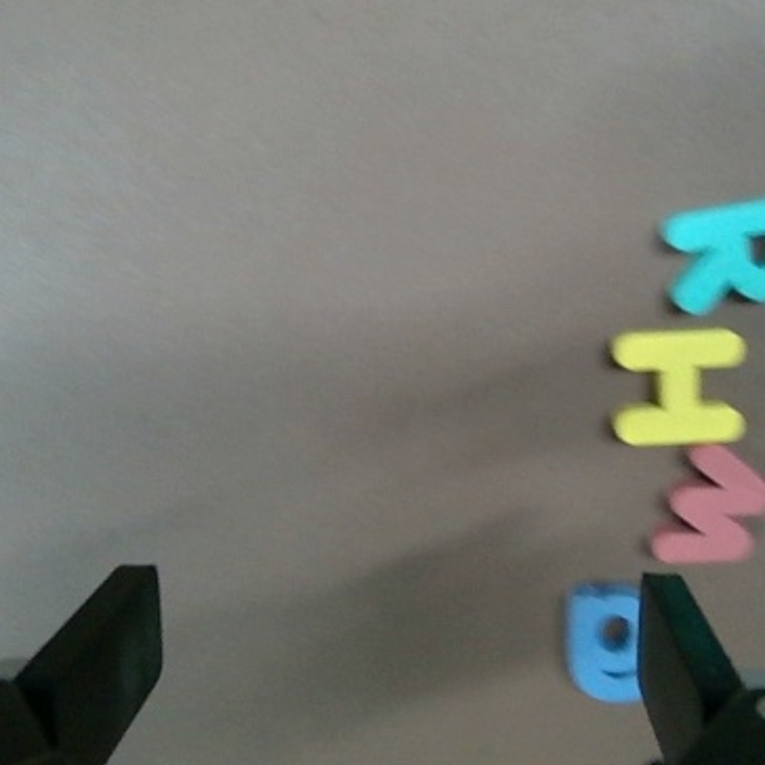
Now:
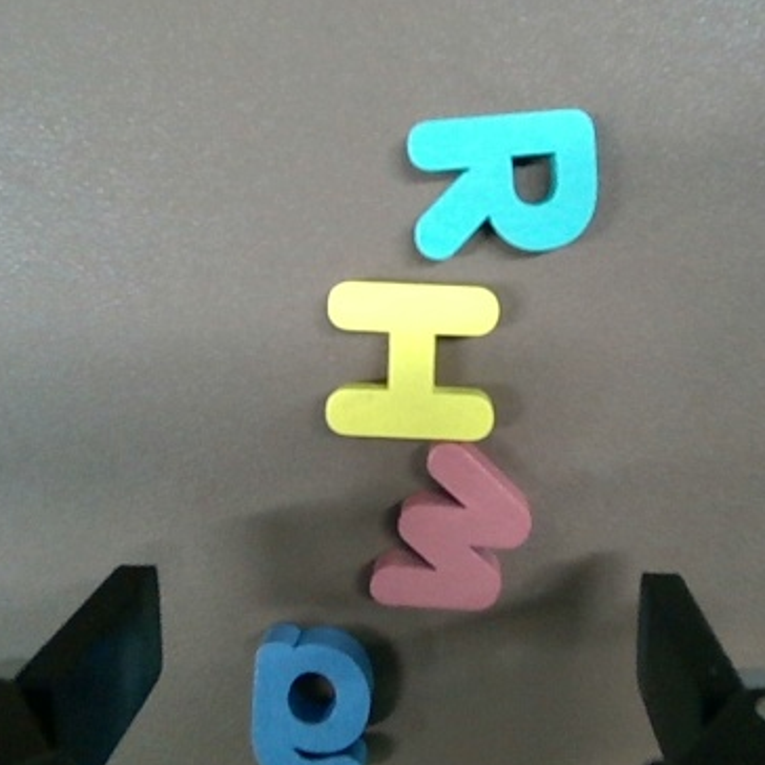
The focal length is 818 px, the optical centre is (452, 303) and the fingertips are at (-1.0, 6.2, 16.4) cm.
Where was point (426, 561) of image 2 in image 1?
[696, 529]
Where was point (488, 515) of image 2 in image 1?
[741, 494]
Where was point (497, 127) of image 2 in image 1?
[733, 214]
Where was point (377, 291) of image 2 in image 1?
[653, 339]
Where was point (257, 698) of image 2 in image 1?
[572, 636]
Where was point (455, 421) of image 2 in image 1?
[716, 428]
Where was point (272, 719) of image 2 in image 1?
[585, 651]
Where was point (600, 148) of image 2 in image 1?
out of view
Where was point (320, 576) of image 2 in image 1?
[613, 545]
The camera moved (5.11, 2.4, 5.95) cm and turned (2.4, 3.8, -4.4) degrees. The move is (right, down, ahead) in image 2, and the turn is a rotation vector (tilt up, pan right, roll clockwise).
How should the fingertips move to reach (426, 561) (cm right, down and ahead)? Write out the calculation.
Same point in image 1: (696, 529)
Lens distortion: small
Corrected for the turn = (696, 529) rotated by (-2.4, -3.8, 4.4) degrees = (622, 578)
Parallax in x = 622 - 426 = 196 px
Pixels from centre = 622 - 452 = 170 px
Depth = (focal length · move right - pixels from centre · move ahead) / parallax = (818 · 5.11 - 170 · 5.95) / 196 = (4179.98 - 1011.5) / 196 = 3168.48 / 196 = 16.2 cm
Right of the camera = (x - centre x) · depth / focal length = (426 - 452) · 16.2 / 818 = -0.5 cm
Down from the camera = (y - centre y) · depth / focal length = (561 - 303) · 16.2 / 818 = 5.1 cm
Offset = (right, down, depth) - fingertips = (-0.5, 5.1, 16.2) - (-1.0, 6.2, 16.4) = (0.5, -1.1, -0.2) cm
Between the fingers? maybe
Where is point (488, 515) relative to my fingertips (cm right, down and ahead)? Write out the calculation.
Same point in image 1: (741, 494)
Lens distortion: small
Corrected for the turn = (741, 494) rotated by (-2.4, -3.8, 4.4) degrees = (668, 546)
Parallax in x = 668 - 488 = 180 px
Pixels from centre = 668 - 452 = 216 px
Depth = (focal length · move right - pixels from centre · move ahead) / parallax = (818 · 5.11 - 216 · 5.95) / 180 = (4179.98 - 1285.2) / 180 = 2894.78 / 180 = 16.1 cm
Right of the camera = (x - centre x) · depth / focal length = (488 - 452) · 16.1 / 818 = 0.7 cm
Down from the camera = (y - centre y) · depth / focal length = (515 - 303) · 16.1 / 818 = 4.2 cm
Offset = (right, down, depth) - fingertips = (0.7, 4.2, 16.1) - (-1.0, 6.2, 16.4) = (1.7, -2.0, -0.3) cm
Between the fingers? no
